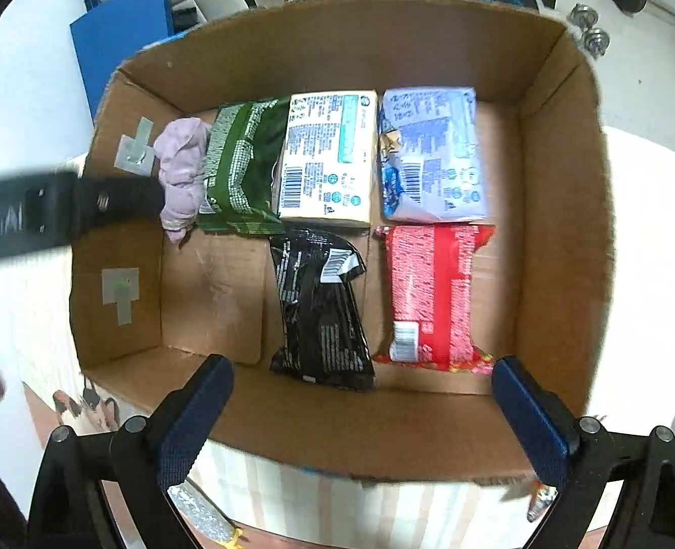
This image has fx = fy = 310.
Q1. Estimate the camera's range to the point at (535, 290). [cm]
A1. 17.9 cm

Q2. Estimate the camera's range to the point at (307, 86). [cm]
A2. 21.6 cm

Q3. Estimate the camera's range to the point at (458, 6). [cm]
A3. 11.4 cm

